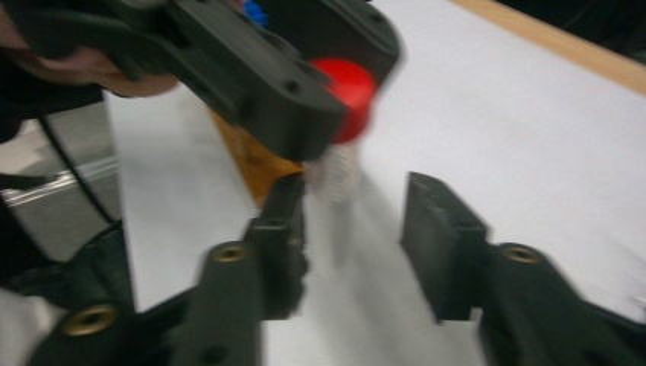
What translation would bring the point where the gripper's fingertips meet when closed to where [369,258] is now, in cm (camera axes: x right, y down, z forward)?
(2.5, 4.8, 12.5)

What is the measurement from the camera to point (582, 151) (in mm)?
294

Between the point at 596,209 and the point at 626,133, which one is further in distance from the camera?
the point at 626,133

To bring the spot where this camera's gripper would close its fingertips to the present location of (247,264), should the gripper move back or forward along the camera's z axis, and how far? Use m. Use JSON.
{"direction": "back", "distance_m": 0.044}

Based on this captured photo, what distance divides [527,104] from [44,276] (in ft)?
1.624

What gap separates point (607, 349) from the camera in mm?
48

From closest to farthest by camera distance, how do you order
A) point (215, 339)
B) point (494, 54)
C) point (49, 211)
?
1. point (215, 339)
2. point (494, 54)
3. point (49, 211)

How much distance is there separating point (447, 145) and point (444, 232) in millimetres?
250

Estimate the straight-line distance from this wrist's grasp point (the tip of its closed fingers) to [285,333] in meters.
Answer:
0.133

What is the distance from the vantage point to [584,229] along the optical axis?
24.4 centimetres

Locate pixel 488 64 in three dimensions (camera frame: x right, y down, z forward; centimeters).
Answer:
(19.7, -14.0, 39.2)

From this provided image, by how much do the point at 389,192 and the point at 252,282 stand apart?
0.224 metres

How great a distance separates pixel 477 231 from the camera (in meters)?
0.073

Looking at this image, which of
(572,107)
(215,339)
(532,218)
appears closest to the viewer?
(215,339)

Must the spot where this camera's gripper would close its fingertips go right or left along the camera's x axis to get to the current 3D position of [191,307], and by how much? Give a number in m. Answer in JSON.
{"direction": "left", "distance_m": 0.032}

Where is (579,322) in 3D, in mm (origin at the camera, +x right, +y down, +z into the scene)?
(42, 23, 54)

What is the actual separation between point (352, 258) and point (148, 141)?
0.777 feet

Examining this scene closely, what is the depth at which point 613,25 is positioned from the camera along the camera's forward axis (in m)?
1.237

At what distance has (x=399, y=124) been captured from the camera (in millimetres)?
331

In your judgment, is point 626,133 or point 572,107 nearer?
point 626,133

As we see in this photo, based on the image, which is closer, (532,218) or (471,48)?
(532,218)

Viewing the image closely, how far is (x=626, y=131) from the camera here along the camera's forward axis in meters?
0.307

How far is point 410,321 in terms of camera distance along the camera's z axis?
20.8cm

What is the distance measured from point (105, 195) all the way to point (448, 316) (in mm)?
1257

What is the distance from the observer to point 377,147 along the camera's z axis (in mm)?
311

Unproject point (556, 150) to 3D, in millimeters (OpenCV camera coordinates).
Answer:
(212, -29, 297)
